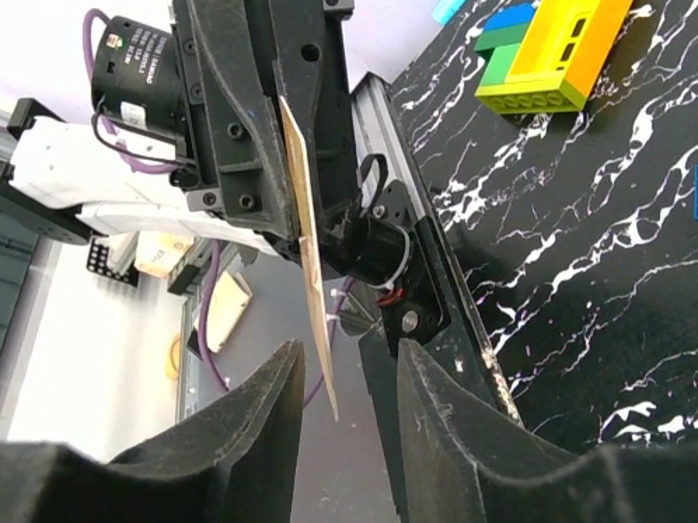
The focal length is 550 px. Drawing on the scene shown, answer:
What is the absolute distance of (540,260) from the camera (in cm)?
41.0

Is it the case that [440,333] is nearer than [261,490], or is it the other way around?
[261,490]

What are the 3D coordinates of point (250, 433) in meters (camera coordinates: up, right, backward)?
(-0.026, -0.015, -0.084)

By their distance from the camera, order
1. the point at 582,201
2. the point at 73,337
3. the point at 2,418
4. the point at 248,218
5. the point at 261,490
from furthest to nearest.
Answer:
the point at 73,337 > the point at 2,418 > the point at 582,201 > the point at 248,218 > the point at 261,490

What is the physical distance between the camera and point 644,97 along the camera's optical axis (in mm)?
387

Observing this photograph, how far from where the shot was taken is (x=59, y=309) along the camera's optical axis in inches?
95.76

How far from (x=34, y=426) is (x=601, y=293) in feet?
7.412

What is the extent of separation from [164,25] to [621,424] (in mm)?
621

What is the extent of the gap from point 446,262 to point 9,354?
2340 millimetres

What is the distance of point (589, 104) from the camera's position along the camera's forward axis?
0.425m

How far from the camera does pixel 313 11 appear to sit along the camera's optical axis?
21.8 centimetres

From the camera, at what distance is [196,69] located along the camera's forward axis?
0.230 m

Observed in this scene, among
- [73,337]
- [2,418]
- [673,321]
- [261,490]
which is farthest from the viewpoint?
[73,337]

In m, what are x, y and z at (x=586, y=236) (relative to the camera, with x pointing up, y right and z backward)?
(0.018, 0.167, -0.385)

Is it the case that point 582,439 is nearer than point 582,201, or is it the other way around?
point 582,439

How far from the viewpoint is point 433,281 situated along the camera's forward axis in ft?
1.613

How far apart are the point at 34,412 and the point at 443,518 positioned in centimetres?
242.3

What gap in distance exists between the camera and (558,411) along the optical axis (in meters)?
0.355

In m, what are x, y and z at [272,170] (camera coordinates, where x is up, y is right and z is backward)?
(0.030, -0.025, -0.181)

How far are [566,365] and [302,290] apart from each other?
39.5 cm

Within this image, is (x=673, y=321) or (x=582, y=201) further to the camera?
(x=582, y=201)

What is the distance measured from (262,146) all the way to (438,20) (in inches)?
21.38

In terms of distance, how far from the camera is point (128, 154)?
41.4 cm
